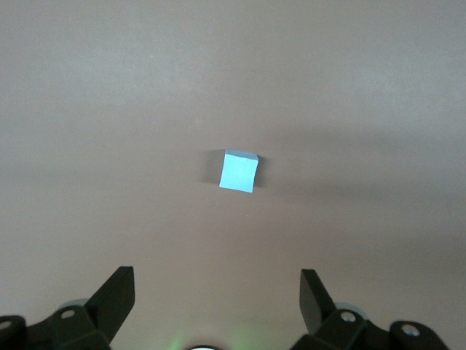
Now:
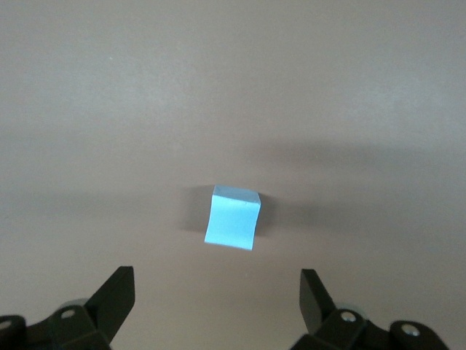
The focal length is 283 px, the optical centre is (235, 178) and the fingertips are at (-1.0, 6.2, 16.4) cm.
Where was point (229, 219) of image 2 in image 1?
[236, 171]
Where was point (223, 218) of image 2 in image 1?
[232, 170]
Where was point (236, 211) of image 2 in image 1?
[241, 165]
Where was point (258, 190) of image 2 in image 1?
[257, 153]
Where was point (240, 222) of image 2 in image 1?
[244, 173]
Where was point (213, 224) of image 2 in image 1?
[225, 175]
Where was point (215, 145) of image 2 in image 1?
[227, 120]
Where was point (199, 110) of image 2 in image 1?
[215, 94]
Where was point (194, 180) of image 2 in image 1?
[210, 145]
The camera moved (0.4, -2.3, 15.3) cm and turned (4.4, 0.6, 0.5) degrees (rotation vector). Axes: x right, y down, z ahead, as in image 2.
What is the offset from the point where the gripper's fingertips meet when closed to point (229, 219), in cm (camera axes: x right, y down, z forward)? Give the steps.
In image 1: (236, 171)
Lens distortion: small
Without the rotation = (236, 171) rotated by (-4.4, -0.6, -0.5) degrees = (233, 193)
Shift in y = 193 - 219 = -26 px
Pixels from centre = 193 - 178 = 15 px
Depth = (focal length * move down - pixels from centre * move ahead) / shift = (283 * (-2.3) - 15 * 15.3) / (-26) = (-650.9 - 229.5) / (-26) = -880.4 / (-26) = 33.9 cm
Right of the camera = (x - centre x) * depth / focal length = (229 - 235) * 33.9 / 283 = -0.7 cm
Down from the camera = (y - centre y) * depth / focal length = (219 - 178) * 33.9 / 283 = 4.9 cm
Offset = (right, down, depth) - fingertips = (-0.7, 4.9, 33.9) - (-1.0, 6.2, 16.4) = (0.3, -1.3, 17.5) cm
Would the fingertips close on that exact spot? no
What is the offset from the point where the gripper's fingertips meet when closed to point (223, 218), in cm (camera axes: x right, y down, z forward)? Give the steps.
In image 1: (232, 170)
Lens distortion: small
Without the rotation = (232, 170) rotated by (-4.4, -0.6, -0.5) degrees = (229, 192)
Shift in y = 192 - 218 = -26 px
Pixels from centre = 192 - 178 = 14 px
Depth = (focal length * move down - pixels from centre * move ahead) / shift = (283 * (-2.3) - 14 * 15.3) / (-26) = (-650.9 - 214.2) / (-26) = -865.1 / (-26) = 33.3 cm
Right of the camera = (x - centre x) * depth / focal length = (223 - 235) * 33.3 / 283 = -1.4 cm
Down from the camera = (y - centre y) * depth / focal length = (218 - 178) * 33.3 / 283 = 4.7 cm
Offset = (right, down, depth) - fingertips = (-1.4, 4.7, 33.3) - (-1.0, 6.2, 16.4) = (-0.4, -1.5, 16.9) cm
Would the fingertips close on that exact spot? no
